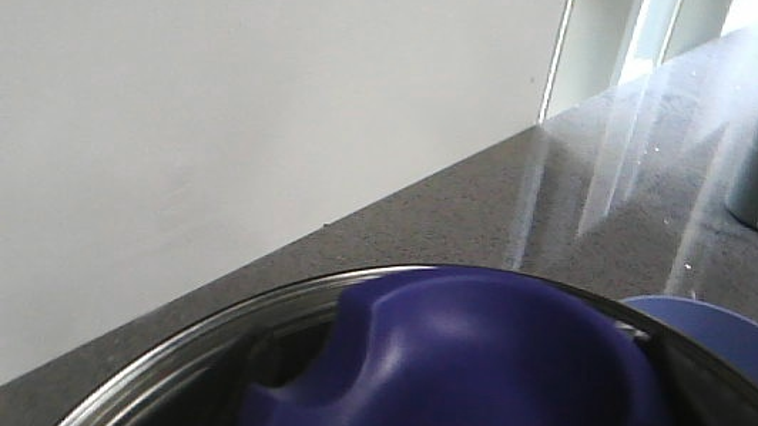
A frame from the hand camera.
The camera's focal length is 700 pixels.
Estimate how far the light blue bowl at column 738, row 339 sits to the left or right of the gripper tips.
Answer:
Right by 188 millimeters.
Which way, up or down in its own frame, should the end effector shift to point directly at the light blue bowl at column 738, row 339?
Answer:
Down.
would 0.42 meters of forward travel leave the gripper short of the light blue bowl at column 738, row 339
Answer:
No.
